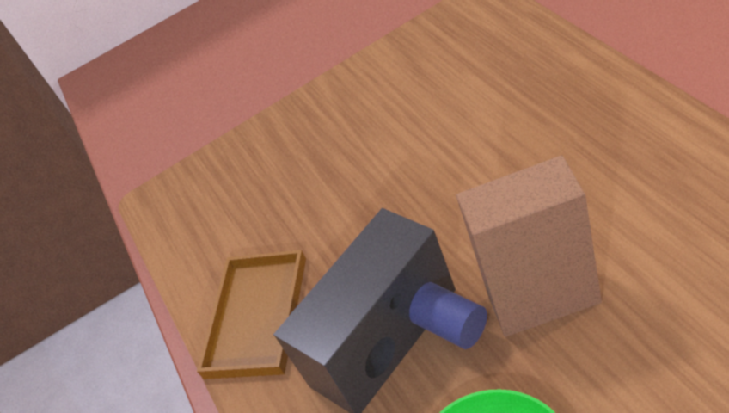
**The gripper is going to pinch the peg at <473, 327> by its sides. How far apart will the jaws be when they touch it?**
0.030 meters.

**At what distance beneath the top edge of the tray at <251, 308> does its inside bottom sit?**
0.009 meters.

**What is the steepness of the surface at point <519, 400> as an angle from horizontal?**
72 deg.

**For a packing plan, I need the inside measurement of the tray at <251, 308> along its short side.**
0.059 meters.

